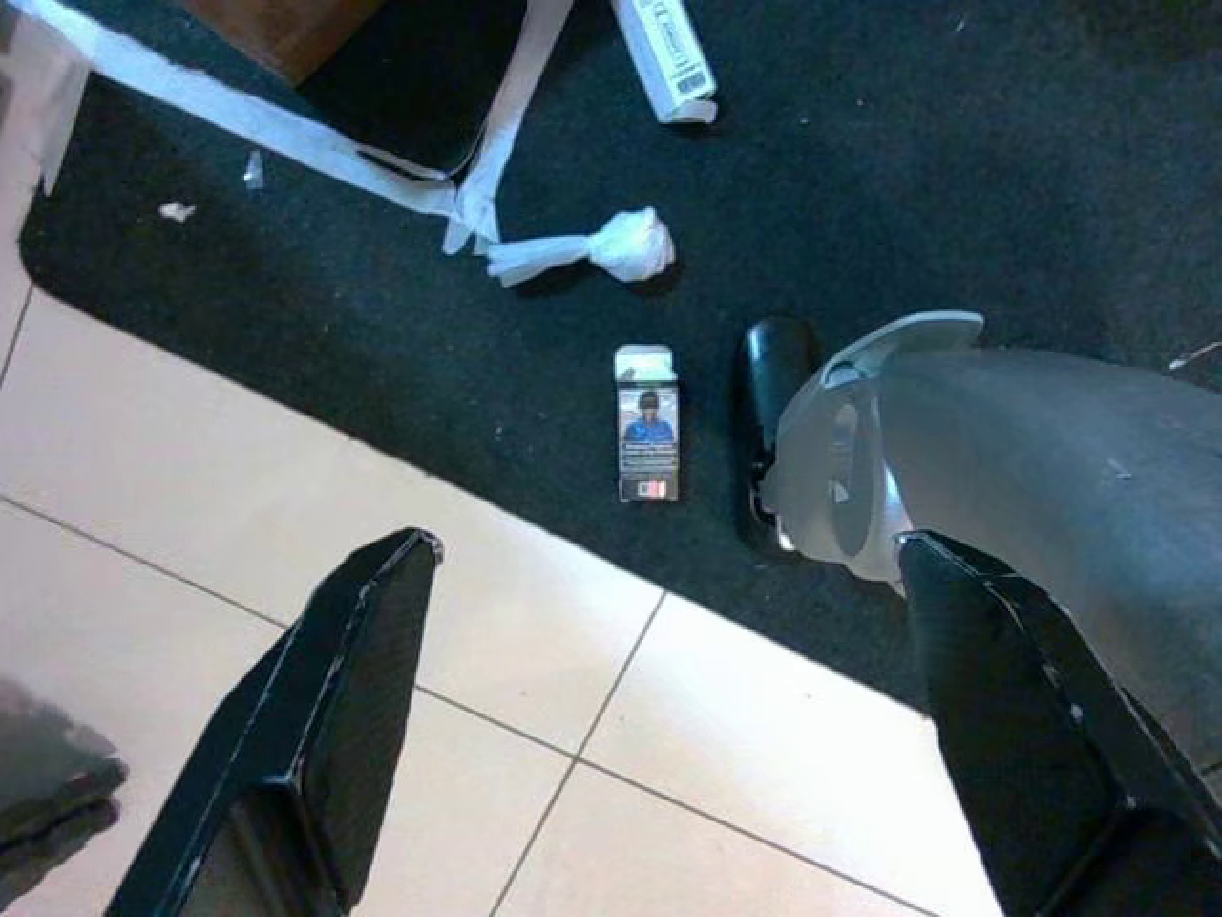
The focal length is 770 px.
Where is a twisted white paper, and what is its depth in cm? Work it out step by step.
Location: (623, 247)
Endpoints: (490, 273), (670, 240)
Span in the image = √((670 − 490)² + (273 − 240)²) = 183 px
True span ≈ 14.0 cm
Distance from the camera = focal length × true span / span in the image = 770 × 14.0 / 183 = 58.9 cm
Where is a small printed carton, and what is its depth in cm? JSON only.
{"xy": [650, 425], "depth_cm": 60.0}
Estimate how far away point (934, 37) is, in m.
0.58
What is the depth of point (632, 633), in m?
0.66
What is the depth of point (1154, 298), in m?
0.61
